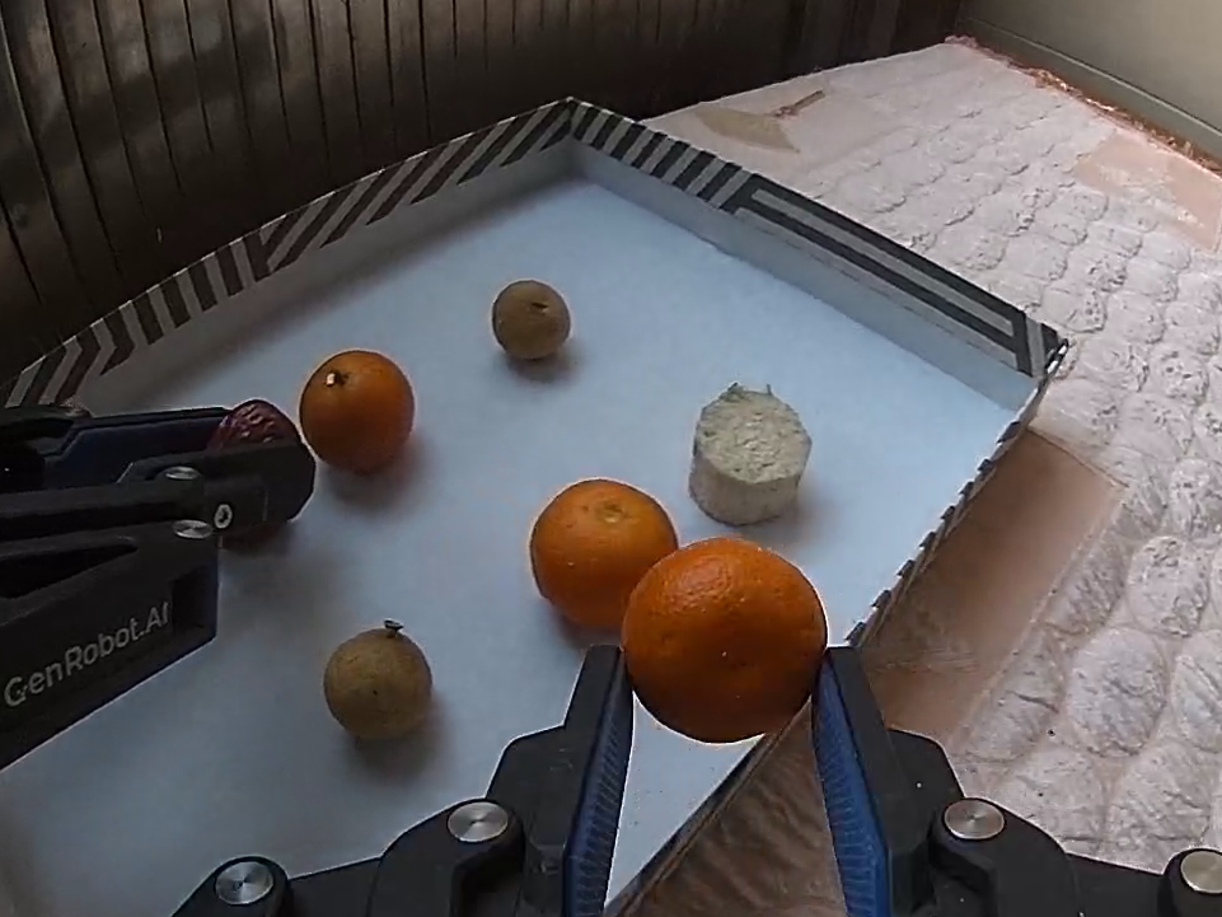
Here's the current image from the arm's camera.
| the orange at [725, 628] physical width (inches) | 1.2 |
